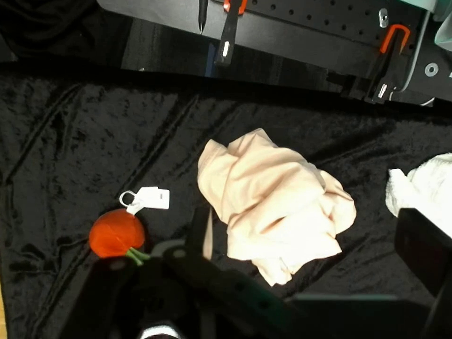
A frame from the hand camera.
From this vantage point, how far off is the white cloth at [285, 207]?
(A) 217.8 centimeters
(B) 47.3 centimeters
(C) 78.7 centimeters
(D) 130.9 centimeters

(B)

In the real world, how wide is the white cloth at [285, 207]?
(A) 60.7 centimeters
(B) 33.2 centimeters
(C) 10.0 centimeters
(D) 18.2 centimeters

(D)

